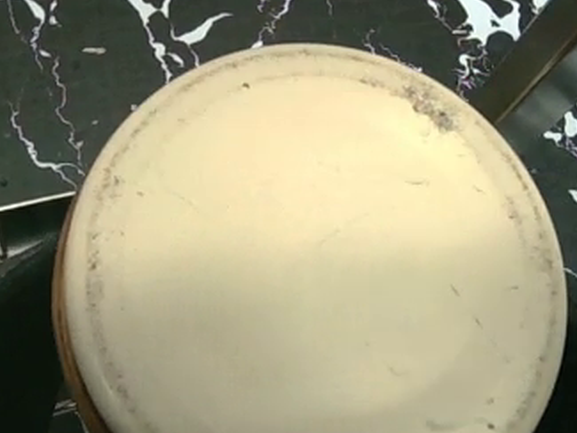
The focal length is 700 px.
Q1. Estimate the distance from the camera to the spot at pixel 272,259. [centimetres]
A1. 8.8

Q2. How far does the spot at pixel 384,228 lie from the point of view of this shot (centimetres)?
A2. 9.0

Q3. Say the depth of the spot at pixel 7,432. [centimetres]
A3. 11.3

